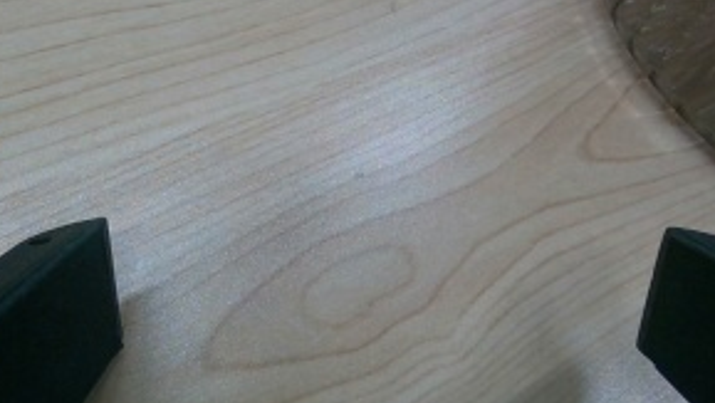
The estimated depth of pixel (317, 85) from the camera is 126 mm.
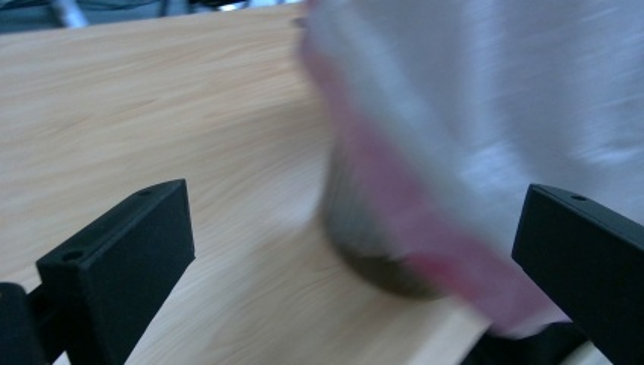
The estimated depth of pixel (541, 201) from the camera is 79 mm.
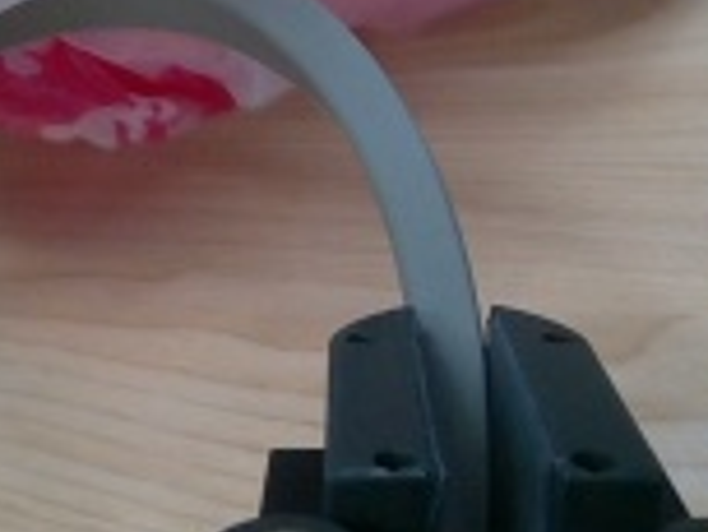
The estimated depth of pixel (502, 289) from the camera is 245 mm.
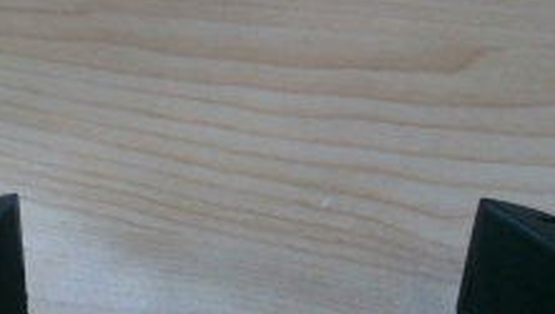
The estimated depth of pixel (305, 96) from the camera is 166 mm.
